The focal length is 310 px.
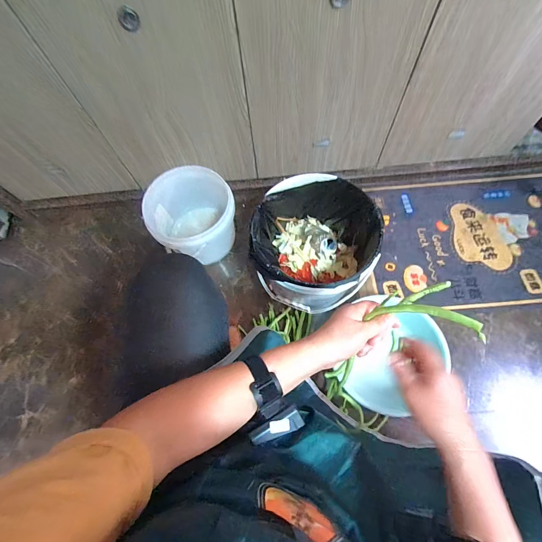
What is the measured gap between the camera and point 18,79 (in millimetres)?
746

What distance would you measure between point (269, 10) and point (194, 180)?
1.764 ft

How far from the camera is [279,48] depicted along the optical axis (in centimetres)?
67.3

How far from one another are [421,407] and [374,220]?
45.8 centimetres

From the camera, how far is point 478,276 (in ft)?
3.129

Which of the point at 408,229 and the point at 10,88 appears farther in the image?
the point at 408,229

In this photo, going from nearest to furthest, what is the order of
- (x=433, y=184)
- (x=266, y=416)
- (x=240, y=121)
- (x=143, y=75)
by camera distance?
1. (x=266, y=416)
2. (x=143, y=75)
3. (x=240, y=121)
4. (x=433, y=184)

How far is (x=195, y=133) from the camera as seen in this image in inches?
34.49

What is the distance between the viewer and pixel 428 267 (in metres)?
0.967

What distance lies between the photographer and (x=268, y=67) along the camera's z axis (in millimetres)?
708

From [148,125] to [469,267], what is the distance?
1051 mm

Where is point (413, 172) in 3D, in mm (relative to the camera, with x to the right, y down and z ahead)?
(506, -347, 1081)

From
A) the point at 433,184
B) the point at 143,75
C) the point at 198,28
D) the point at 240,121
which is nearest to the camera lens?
the point at 198,28

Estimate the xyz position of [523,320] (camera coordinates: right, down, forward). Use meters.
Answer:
(0.750, 0.146, 0.906)

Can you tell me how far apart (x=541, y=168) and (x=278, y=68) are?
1054mm

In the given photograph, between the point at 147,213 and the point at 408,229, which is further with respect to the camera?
the point at 408,229

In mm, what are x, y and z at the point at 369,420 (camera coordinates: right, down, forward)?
(256, 389, 794)

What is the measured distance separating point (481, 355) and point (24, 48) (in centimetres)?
138.8

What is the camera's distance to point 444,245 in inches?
39.51

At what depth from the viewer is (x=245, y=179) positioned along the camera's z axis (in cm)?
106.0

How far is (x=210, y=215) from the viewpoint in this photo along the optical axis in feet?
3.778

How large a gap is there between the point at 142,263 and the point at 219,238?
36.5cm

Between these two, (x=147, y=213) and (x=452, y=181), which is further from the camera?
(x=452, y=181)
